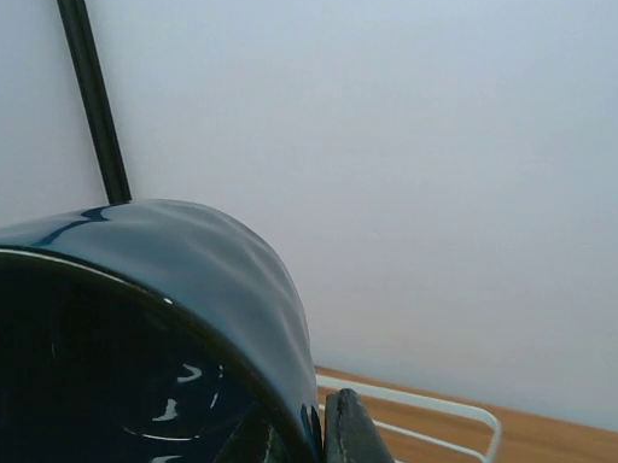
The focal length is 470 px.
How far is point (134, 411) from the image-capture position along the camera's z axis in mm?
140

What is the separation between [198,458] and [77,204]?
72.4 centimetres

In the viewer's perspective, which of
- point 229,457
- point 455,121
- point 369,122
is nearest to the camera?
point 229,457

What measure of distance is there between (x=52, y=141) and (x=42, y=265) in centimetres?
76.6

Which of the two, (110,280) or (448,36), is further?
(448,36)

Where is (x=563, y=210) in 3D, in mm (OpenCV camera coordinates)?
(235, -19, 439)

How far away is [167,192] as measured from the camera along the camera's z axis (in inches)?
29.12

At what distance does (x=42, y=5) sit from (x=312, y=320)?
0.612 meters

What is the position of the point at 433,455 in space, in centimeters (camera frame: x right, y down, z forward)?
(12.4, 22.2, 46.0)

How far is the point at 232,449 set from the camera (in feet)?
0.213

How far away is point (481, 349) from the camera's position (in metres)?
0.524

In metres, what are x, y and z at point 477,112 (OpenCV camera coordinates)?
(0.161, -0.113, 0.456)

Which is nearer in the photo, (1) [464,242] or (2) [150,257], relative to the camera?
(2) [150,257]

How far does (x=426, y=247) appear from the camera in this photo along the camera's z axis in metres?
0.525

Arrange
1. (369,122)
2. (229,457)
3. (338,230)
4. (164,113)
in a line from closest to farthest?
(229,457), (369,122), (338,230), (164,113)

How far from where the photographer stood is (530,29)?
413 mm

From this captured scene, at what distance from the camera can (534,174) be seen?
1.458 ft

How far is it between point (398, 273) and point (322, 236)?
10.7 centimetres

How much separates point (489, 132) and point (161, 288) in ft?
1.460

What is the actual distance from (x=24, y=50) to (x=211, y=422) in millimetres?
741

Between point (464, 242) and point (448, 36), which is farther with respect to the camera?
point (464, 242)

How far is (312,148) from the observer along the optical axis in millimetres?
570

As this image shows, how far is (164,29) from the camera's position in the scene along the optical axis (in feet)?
2.109
